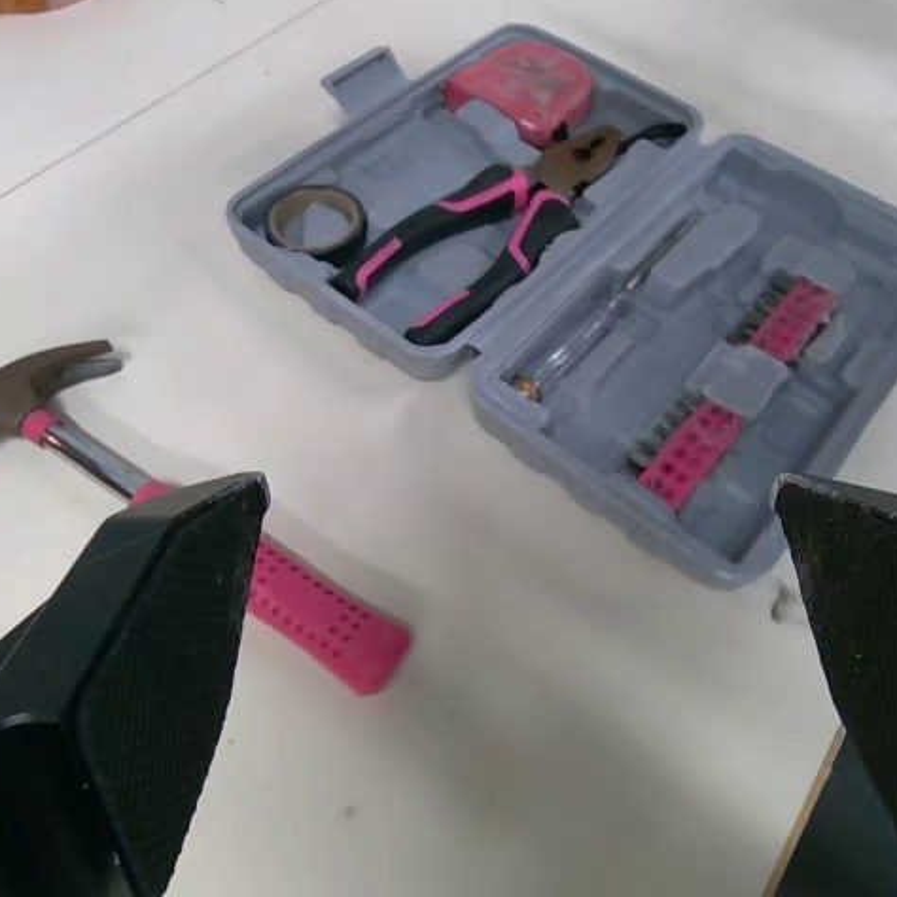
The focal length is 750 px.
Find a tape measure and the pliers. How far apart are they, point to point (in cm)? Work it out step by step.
Tape measure: pixel (511, 80), depth ≈ 35.6 cm
Pliers: pixel (496, 201), depth ≈ 31.7 cm
Gap across the image ≈ 7.1 cm
Depth gap = 35.6 − 31.7 = 3.9 cm
Distance = √(gap across the image² + depth gap²) = √(7.1² + 3.9²) = 8.1 cm
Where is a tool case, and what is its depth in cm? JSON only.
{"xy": [879, 252], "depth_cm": 32.1}
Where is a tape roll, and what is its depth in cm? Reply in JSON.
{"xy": [318, 218], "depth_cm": 31.7}
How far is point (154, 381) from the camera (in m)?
0.278
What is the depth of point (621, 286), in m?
0.300
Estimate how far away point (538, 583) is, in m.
0.243
